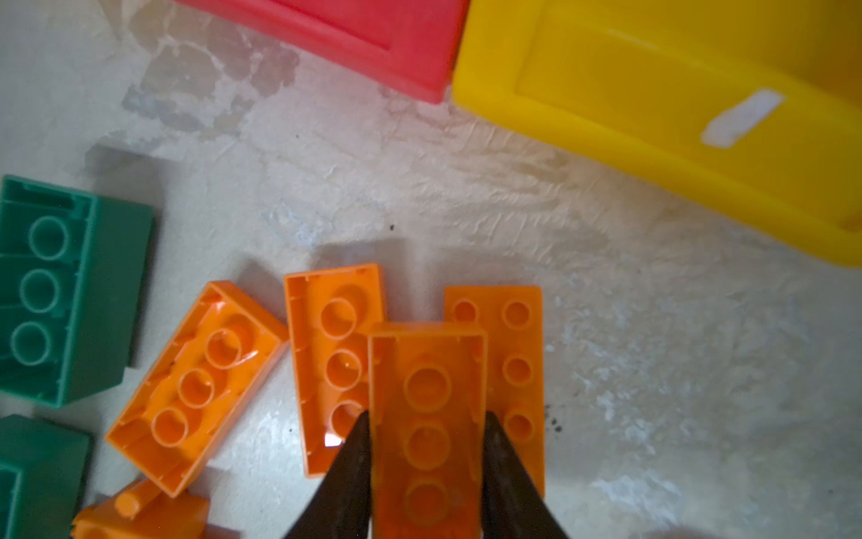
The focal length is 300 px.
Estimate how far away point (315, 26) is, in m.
0.080
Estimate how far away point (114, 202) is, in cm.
9.8
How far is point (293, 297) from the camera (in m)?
0.102
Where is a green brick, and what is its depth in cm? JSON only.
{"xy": [73, 236], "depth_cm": 9.7}
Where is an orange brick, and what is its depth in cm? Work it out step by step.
Location: (226, 346)
Edge pixels: (141, 469), (256, 303)
Span in the image = sqrt((256 - 141)**2 + (469 - 303)**2) = 202 px
Real span ~ 6.7 cm
Depth = focal length * real span / span in the image = 300 * 6.7 / 202 = 10.0 cm
